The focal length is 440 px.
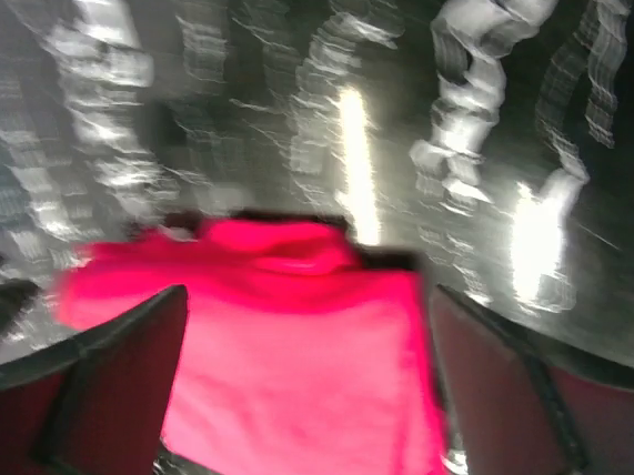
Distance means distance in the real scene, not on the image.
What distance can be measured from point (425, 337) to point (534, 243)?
7.9 centimetres

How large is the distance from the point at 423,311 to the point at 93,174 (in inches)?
9.55

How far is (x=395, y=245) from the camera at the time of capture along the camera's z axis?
0.756ft

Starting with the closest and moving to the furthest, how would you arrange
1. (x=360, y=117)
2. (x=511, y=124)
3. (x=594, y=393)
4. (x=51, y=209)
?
(x=594, y=393), (x=511, y=124), (x=360, y=117), (x=51, y=209)

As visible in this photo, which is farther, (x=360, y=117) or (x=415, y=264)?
(x=415, y=264)

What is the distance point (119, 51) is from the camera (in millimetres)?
245

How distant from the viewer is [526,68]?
0.168 metres

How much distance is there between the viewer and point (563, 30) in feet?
0.517

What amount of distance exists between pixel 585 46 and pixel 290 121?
0.129 metres

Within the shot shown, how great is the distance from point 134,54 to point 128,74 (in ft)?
0.046

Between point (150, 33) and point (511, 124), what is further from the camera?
point (150, 33)

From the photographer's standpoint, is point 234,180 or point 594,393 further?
point 234,180

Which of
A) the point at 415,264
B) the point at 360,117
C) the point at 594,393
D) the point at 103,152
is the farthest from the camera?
the point at 103,152

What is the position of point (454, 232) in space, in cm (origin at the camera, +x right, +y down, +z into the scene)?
(6.7, -0.2, 21.3)

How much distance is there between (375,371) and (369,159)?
0.117 metres

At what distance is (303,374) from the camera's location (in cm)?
26.7

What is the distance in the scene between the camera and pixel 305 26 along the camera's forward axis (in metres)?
0.196

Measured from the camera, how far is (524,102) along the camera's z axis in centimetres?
17.4

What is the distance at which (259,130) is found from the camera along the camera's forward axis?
23.2 centimetres

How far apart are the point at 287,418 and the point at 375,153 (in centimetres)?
19.4

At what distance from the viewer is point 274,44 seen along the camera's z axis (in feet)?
0.674

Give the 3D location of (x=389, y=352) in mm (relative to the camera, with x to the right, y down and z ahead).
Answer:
(39, 62, 233)

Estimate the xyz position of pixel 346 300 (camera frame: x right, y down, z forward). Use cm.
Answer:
(1.6, 3.3, 22.8)
